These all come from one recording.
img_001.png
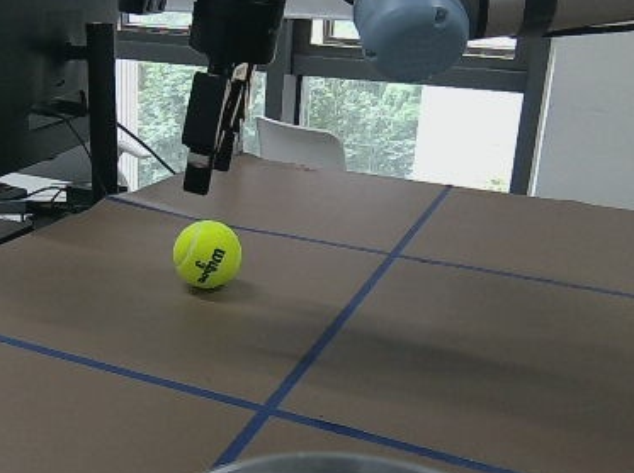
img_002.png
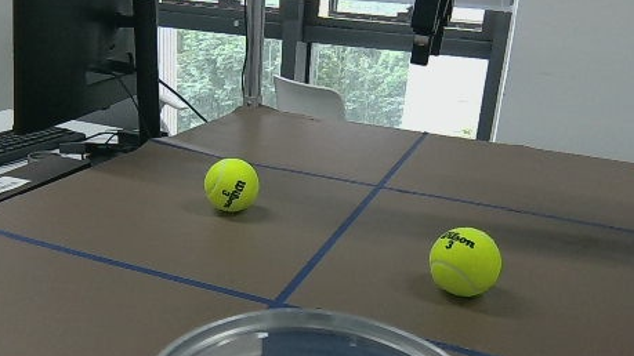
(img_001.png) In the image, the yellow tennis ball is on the left.
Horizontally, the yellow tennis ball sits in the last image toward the right.
